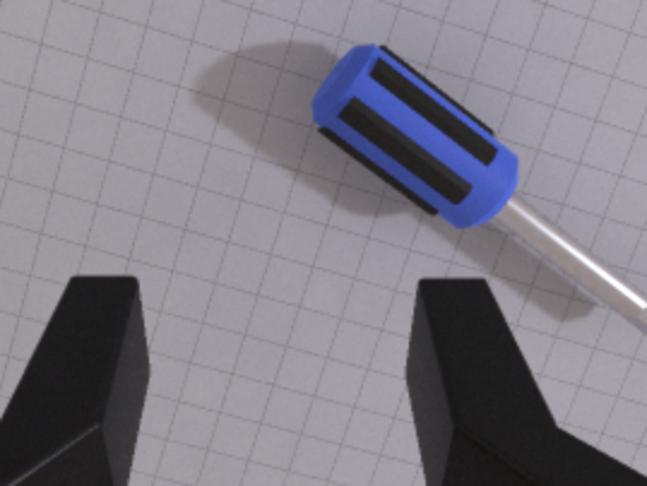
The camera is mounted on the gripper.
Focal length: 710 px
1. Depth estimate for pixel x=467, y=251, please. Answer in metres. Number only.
0.194
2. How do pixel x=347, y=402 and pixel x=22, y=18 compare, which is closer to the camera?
pixel x=22, y=18
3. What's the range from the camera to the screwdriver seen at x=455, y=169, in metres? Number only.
0.163
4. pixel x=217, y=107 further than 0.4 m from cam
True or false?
false
